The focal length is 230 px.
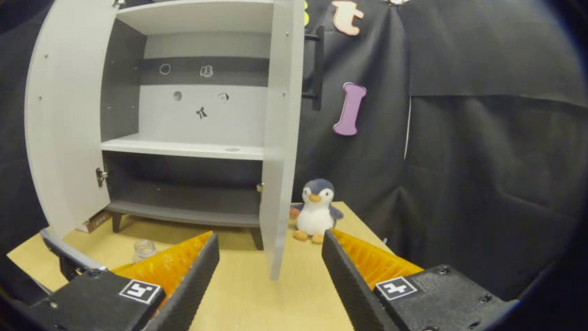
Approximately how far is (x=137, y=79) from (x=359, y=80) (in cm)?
104.9

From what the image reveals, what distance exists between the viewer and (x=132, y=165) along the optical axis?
664mm

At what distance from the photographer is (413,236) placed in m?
1.094

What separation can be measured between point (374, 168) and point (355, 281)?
119.3cm

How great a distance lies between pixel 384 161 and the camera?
3.907 ft

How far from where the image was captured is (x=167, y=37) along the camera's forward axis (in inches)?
23.78

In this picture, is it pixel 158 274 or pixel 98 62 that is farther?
pixel 98 62

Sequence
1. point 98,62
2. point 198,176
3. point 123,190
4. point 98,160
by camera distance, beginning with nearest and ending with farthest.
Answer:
point 98,62 → point 98,160 → point 123,190 → point 198,176

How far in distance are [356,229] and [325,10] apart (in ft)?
4.241

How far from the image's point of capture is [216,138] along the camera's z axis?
0.790 metres

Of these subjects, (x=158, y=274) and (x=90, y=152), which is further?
(x=90, y=152)

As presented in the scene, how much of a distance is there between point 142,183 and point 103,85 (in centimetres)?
47.5

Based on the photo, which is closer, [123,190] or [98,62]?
[98,62]

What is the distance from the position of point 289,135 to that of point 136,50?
0.722m

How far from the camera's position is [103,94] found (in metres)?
0.413

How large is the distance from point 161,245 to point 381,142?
3.845ft

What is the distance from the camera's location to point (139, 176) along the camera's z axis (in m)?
0.741

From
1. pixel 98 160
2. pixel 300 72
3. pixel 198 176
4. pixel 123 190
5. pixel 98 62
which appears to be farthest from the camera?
pixel 198 176

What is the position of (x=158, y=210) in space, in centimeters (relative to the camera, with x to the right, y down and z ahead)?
(-41.4, 17.0, 58.2)

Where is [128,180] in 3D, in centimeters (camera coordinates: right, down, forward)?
(-59.5, 7.6, 64.0)

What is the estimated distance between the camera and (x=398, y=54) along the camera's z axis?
1013 mm

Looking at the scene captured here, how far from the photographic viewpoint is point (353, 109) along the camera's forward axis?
1.104 metres

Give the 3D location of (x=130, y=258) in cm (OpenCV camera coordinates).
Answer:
(-49.5, 35.6, 49.7)
